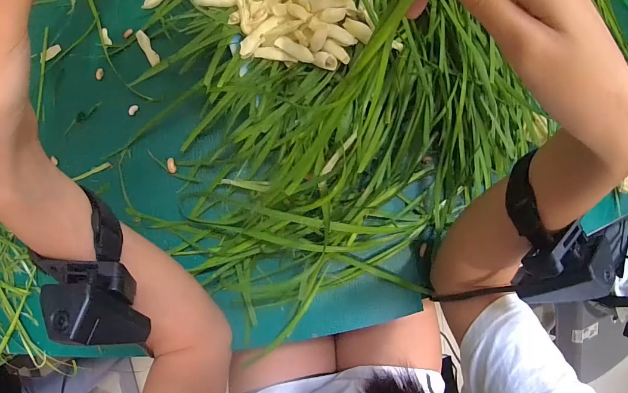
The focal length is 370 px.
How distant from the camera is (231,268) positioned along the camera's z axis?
1.098 ft

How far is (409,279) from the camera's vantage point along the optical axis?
14.02 inches

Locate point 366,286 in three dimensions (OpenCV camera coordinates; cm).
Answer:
(5.4, 8.9, 35.6)

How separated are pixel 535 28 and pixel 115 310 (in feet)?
0.740

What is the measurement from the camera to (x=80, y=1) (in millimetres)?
341

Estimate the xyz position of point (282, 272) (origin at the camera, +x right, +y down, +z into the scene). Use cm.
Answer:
(-2.9, 7.2, 33.9)

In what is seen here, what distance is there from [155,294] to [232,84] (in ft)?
0.661

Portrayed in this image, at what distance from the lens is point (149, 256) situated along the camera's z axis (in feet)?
0.785

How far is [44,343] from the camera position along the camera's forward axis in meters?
0.317

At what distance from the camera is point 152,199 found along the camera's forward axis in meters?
0.341

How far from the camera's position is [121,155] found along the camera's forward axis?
341 mm

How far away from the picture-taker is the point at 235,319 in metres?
0.340

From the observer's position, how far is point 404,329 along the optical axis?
48.1cm

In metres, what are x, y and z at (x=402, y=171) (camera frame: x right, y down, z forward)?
(0.083, -0.023, 0.337)

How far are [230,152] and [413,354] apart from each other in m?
0.367
